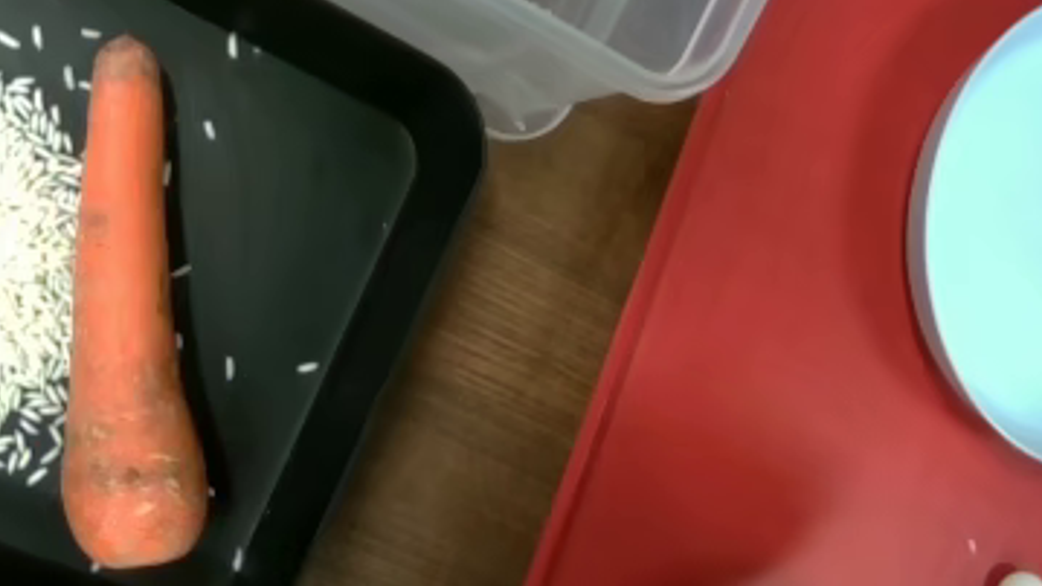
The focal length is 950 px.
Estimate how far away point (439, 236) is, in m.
0.280
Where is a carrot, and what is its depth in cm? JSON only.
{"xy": [132, 448], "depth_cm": 24.7}
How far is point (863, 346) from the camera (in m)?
0.351
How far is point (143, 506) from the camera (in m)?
0.246
